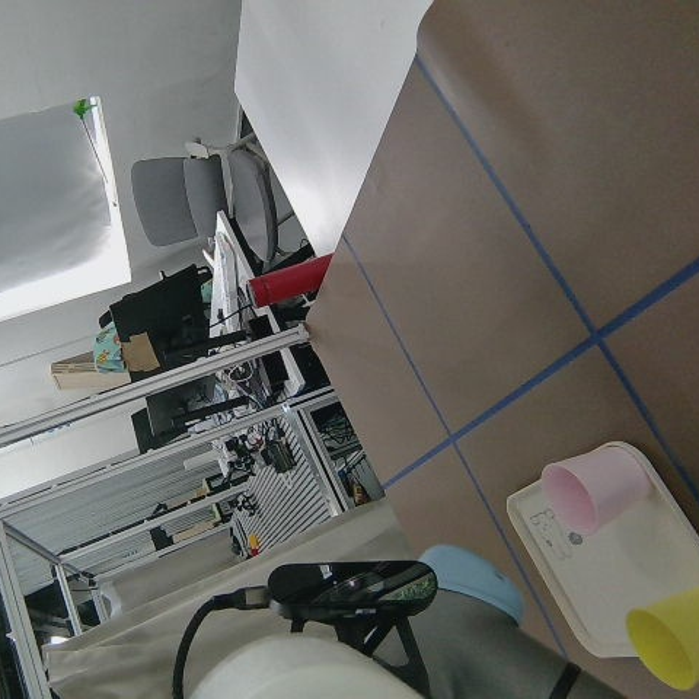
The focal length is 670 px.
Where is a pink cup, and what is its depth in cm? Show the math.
Location: (589, 488)
Edges: (553, 510), (634, 456)
Size in the image = √((634 - 553)² + (510 - 456)²) = 97 px
Actual size ≈ 9.9 cm
Depth = focal length × actual size / size in the image = 670 × 9.9 / 97 = 68.4 cm
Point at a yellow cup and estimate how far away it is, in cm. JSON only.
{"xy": [673, 634], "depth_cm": 64.1}
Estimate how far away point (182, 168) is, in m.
3.164
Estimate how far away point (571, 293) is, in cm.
70.5
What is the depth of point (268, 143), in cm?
166.9
